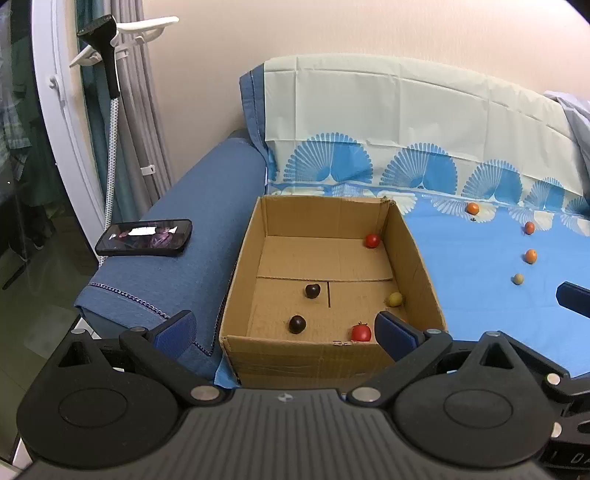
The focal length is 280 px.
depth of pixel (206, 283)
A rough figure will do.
about 40 cm
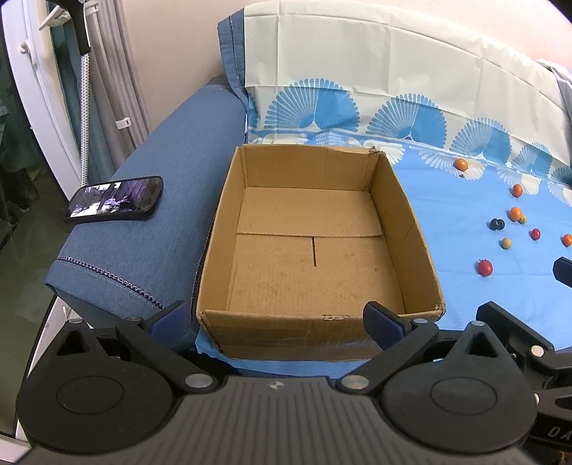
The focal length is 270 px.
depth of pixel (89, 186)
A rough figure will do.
about 34 cm
